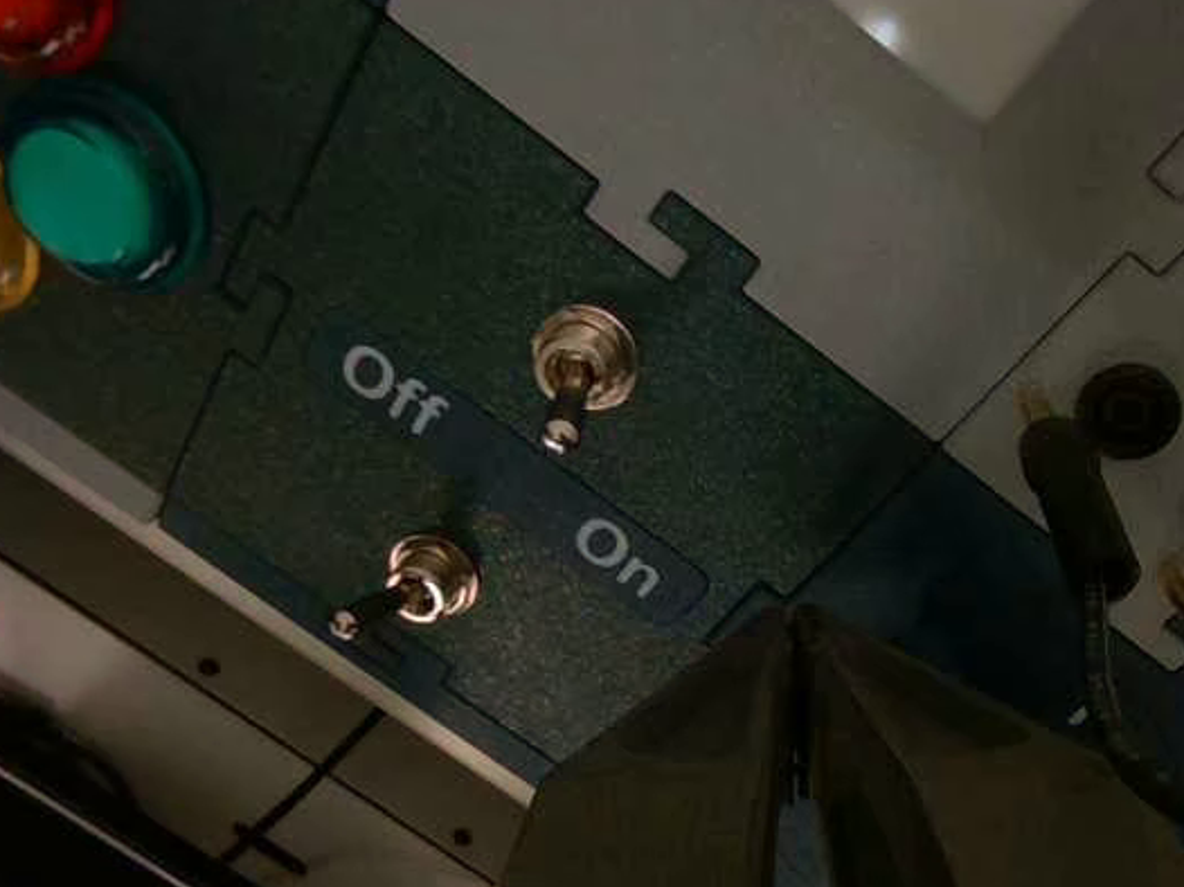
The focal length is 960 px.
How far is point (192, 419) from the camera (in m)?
0.168
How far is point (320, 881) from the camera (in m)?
0.480
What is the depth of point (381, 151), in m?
0.140
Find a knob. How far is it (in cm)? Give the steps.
Pixel: (579, 345)
Endpoints: (539, 382), (636, 374)
Size in pixels = sqrt((636 - 539)^2 + (382 - 374)^2) = 97 px
Physical size: about 1.5 cm
Distance from the camera = focal length * physical size / size in pixels = 960 * 1.5 / 97 = 14.8 cm
